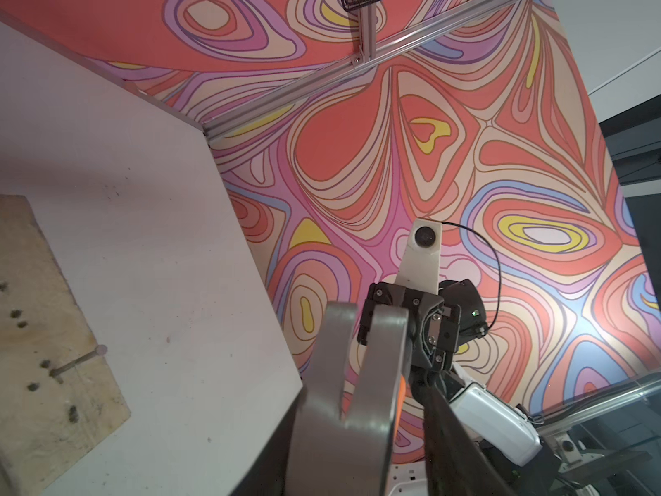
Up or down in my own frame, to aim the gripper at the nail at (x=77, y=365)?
Move the gripper down.
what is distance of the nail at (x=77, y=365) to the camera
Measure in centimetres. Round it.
Maybe 23cm.
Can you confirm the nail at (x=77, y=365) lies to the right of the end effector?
No
